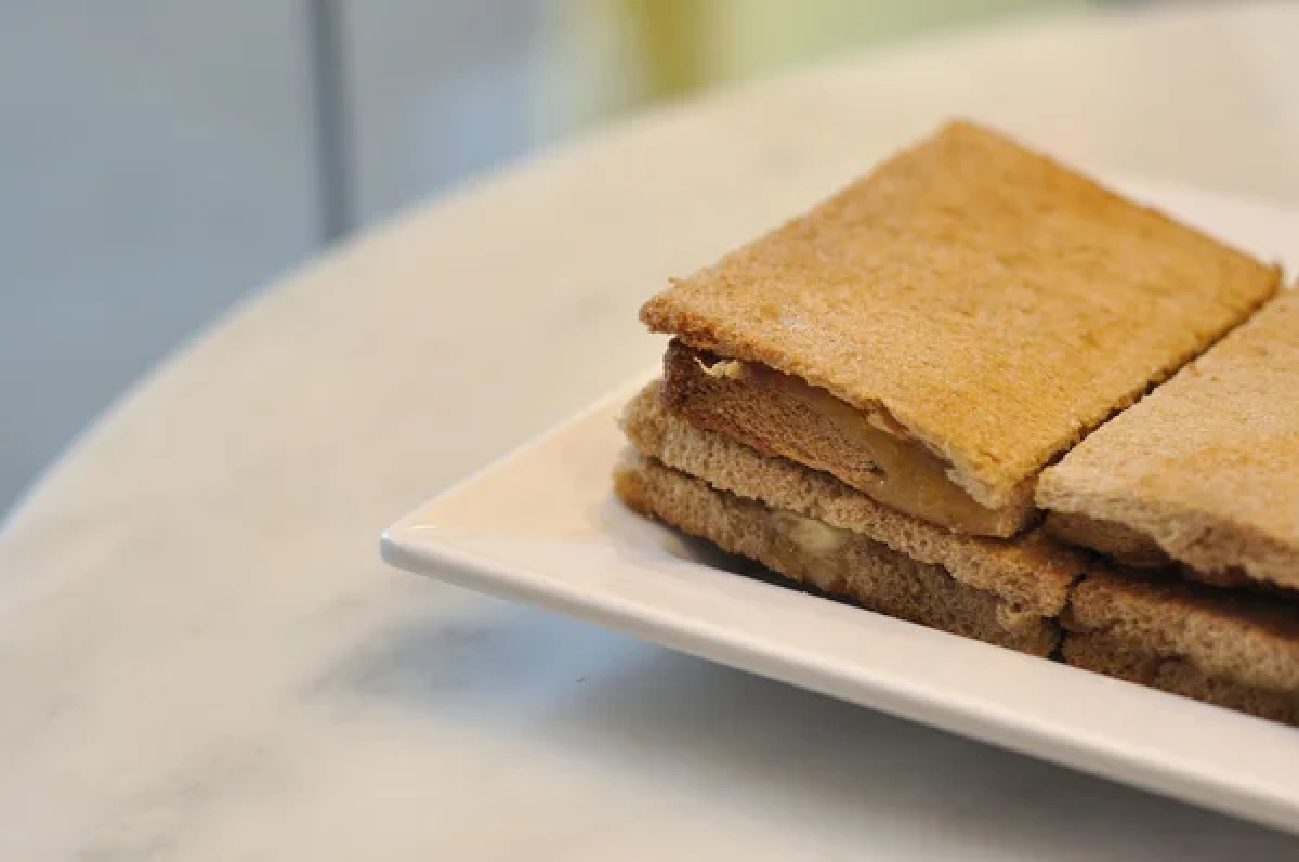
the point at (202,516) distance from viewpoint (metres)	0.36
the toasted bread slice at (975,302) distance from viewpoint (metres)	0.33
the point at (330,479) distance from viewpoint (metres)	0.37
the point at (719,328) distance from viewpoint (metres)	0.31
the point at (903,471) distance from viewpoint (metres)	0.30
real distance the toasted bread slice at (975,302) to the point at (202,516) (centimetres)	11
